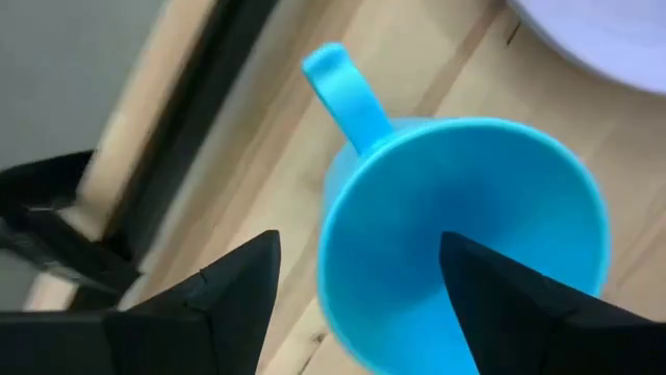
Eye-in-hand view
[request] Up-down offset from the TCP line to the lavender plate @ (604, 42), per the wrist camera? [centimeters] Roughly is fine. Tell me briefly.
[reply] 7cm up in the tool frame.
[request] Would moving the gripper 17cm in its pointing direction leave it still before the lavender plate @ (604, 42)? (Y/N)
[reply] N
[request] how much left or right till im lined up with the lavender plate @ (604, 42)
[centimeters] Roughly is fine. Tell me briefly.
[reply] Around 12cm to the right.
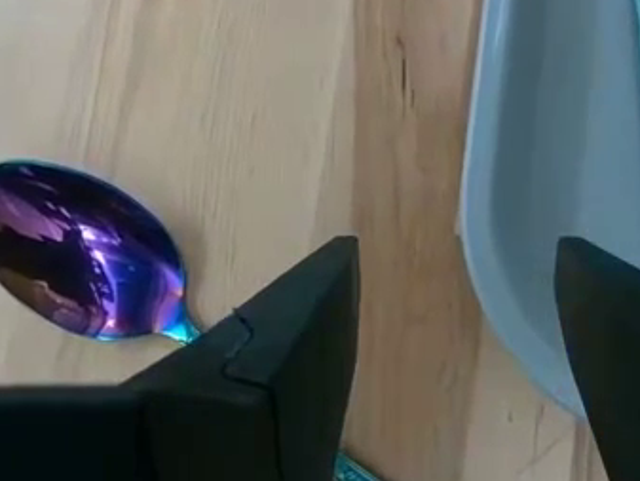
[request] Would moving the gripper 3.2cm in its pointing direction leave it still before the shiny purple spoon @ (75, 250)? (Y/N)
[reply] Y
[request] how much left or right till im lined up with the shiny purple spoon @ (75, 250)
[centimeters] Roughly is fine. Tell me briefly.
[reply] Around 10cm to the left.
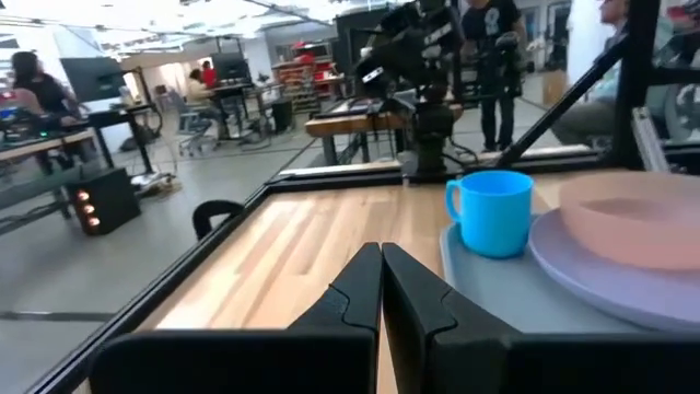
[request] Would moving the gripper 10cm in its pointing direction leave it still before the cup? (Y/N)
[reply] Y
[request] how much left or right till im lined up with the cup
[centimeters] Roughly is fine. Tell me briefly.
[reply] Around 15cm to the right.
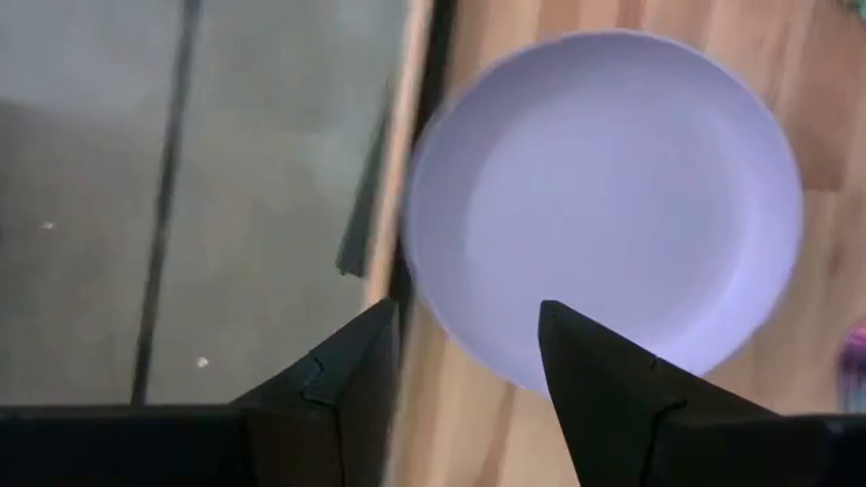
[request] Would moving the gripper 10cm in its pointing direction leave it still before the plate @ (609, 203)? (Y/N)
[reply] Y
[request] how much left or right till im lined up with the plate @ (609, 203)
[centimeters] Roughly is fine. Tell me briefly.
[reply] Around 12cm to the right.
